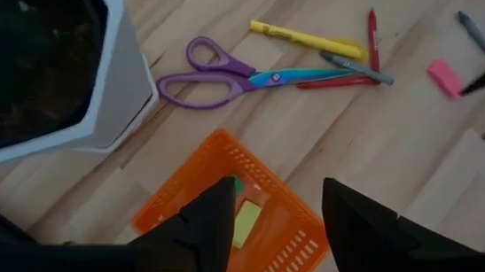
Between the red crayon @ [373, 31] and the grey pen @ [355, 68], the object the gripper's fingertips would have to travel farther to reach is the red crayon.
Of the white plant pot @ [50, 71] and the orange bin @ [277, 234], the object with the smaller distance to the gripper's fingertips is the white plant pot.
From the yellow stick @ [308, 40], the jaws are off to the left as seen in the photo.
Judged by distance to the camera, the white plant pot @ [50, 71] versus the yellow stick @ [308, 40] is closer.
the on-screen vertical direction for getting the yellow stick @ [308, 40] to the orange bin @ [277, 234] is down
